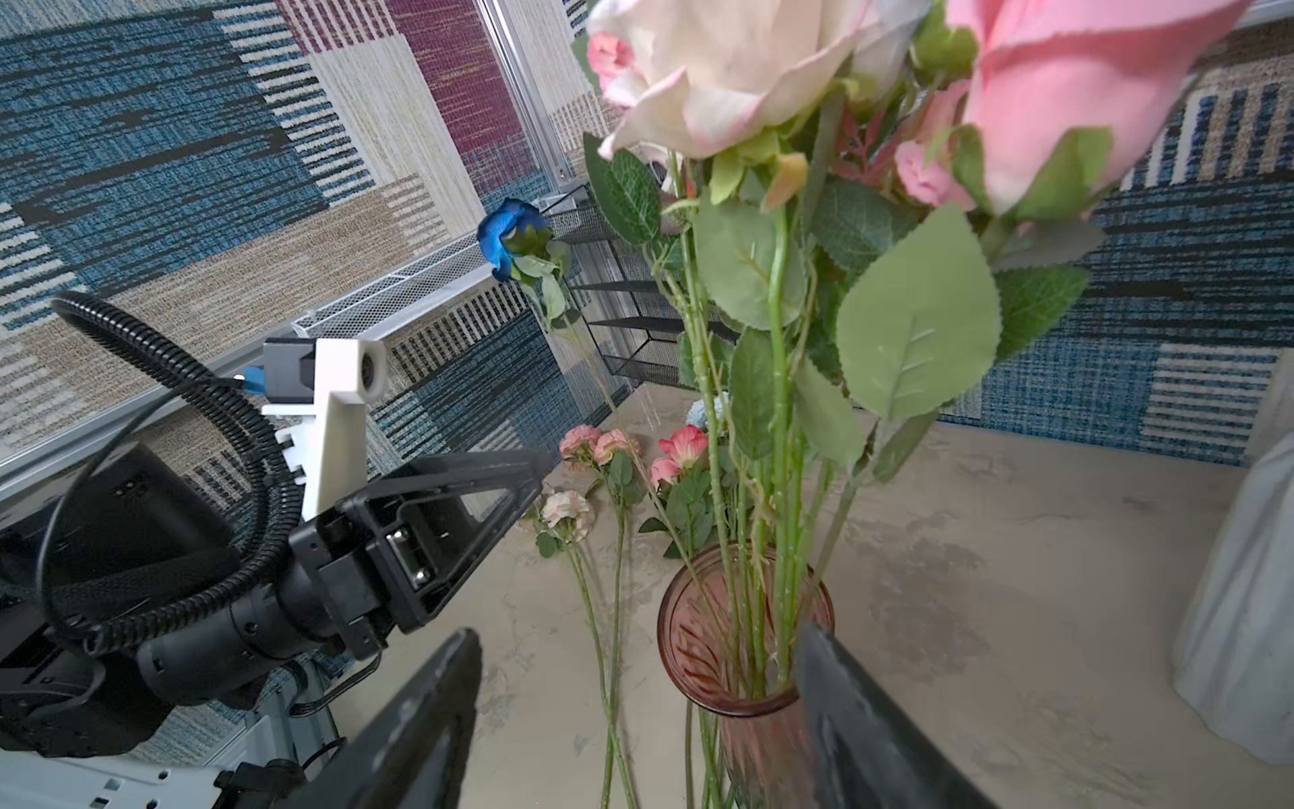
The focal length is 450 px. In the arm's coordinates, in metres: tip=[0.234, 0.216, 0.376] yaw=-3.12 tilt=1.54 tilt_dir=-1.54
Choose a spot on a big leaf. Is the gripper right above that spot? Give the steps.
Big leaf: at (918, 324)
Going straight down, the gripper lands: below the image
Offset right in the image ≈ 0.096 m
Offset up in the image ≈ 0.077 m
Image right, in the arm's axes = (cos(yaw), sin(yaw)) = (cos(-3.12), sin(-3.12)) = (-1.000, -0.022)
Image up, in the arm's axes = (-sin(yaw), cos(yaw)) = (0.022, -1.000)
Move = offset right × image right + offset up × image up = 0.096 × (-1.000, -0.022) + 0.077 × (0.022, -1.000) = (-0.094, -0.079) m
Target = tip + move = (0.234, 0.216) + (-0.094, -0.079) = (0.140, 0.137) m
Distance to move = √((-0.094)² + (-0.079)²) = 0.123 m
Lined up (within 0.02 m)? 0.123 ≥ 0.02, so no
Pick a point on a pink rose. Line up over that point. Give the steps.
Pink rose: at (1080, 63)
Going straight down, the gripper lands: below the image
Offset right in the image ≈ 0.125 m
Offset up in the image ≈ 0.062 m
Image right, in the arm's axes = (cos(yaw), sin(yaw)) = (cos(-3.12), sin(-3.12)) = (-1.000, -0.022)
Image up, in the arm's axes = (-sin(yaw), cos(yaw)) = (0.022, -1.000)
Move = offset right × image right + offset up × image up = 0.125 × (-1.000, -0.022) + 0.062 × (0.022, -1.000) = (-0.124, -0.065) m
Target = tip + move = (0.234, 0.216) + (-0.124, -0.065) = (0.110, 0.151) m
Distance to move = √((-0.124)² + (-0.065)²) = 0.140 m
Lined up before the move (within 0.02 m)? 0.140 ≥ 0.02, so no
